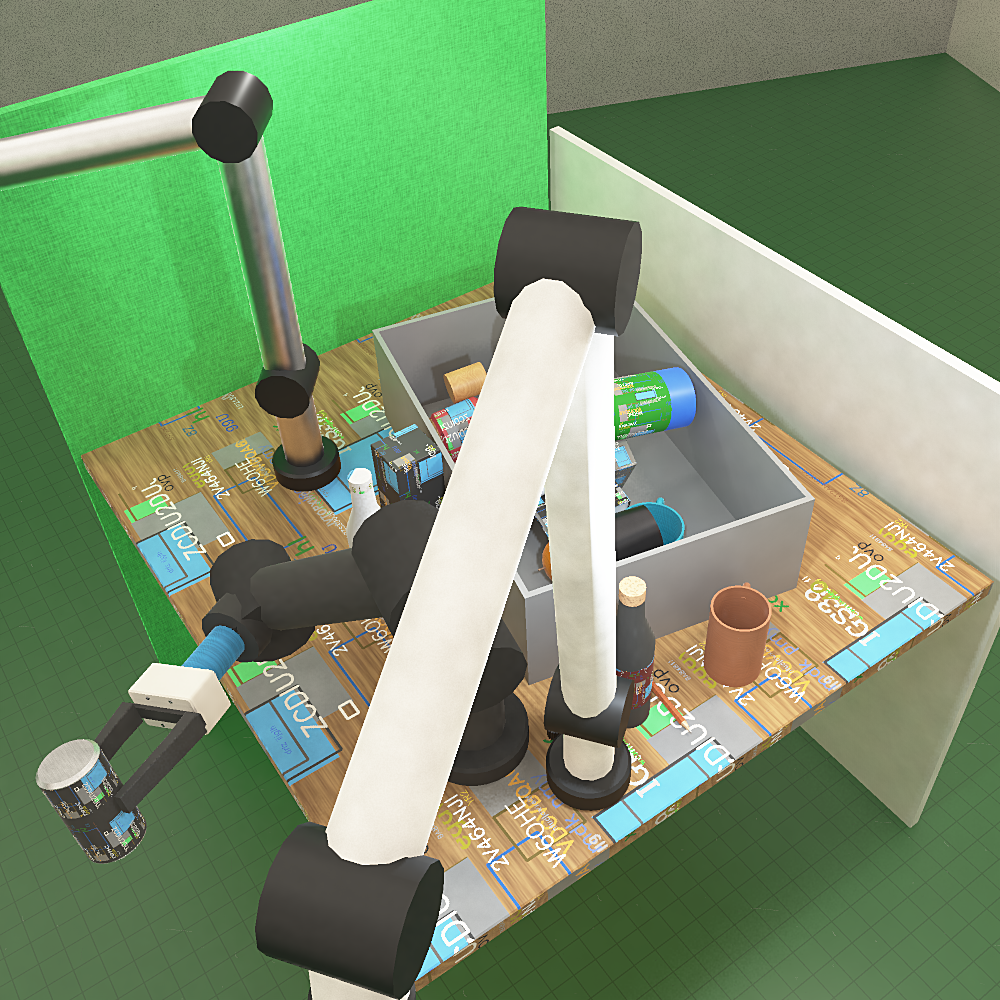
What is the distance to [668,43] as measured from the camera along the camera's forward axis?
4.05m

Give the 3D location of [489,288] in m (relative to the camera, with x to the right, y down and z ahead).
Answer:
(-0.020, -0.398, 2.084)

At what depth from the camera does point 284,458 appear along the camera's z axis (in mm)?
1709

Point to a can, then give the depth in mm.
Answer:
(90, 801), 1100 mm

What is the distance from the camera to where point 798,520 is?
4.652 feet

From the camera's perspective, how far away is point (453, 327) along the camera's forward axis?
1757 mm

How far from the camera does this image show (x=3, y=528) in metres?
2.65

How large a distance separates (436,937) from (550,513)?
0.54 m

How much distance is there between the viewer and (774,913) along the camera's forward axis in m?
1.89

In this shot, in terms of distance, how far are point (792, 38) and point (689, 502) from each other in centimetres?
315.5

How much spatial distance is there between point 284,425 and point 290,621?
1.475 feet

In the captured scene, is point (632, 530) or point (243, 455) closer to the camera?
point (632, 530)

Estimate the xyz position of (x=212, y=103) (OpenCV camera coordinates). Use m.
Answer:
(-0.332, -0.459, 1.280)

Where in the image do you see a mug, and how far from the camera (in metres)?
(733, 646), 1.351 metres

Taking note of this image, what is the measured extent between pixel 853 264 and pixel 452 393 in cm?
204.1

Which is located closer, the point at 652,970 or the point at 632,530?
the point at 632,530

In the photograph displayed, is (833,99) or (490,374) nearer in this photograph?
(490,374)

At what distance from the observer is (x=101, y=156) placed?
1.34 meters

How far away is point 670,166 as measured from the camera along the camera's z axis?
378.7 centimetres
